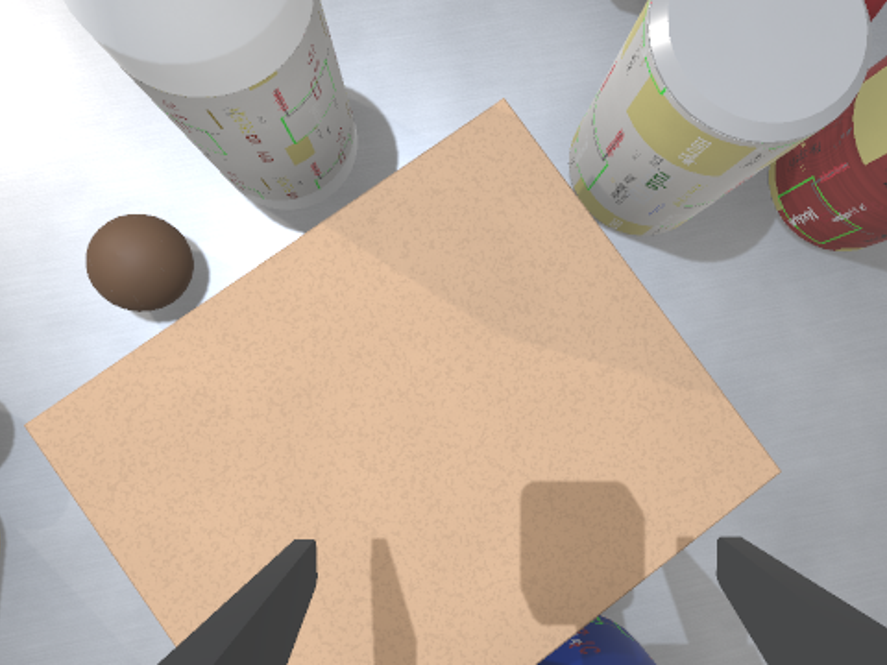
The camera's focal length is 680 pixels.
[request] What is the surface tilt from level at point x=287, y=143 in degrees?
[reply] 90°
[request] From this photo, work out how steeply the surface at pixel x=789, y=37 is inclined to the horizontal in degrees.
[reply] 0°
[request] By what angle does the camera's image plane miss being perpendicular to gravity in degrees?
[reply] 5°
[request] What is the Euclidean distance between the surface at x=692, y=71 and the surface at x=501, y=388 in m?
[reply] 0.117 m
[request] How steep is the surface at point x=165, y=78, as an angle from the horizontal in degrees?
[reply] 90°
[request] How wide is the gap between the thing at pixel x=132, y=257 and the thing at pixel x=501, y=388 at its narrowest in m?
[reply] 0.021 m
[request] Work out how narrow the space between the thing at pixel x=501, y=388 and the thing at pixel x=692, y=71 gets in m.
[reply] 0.020 m
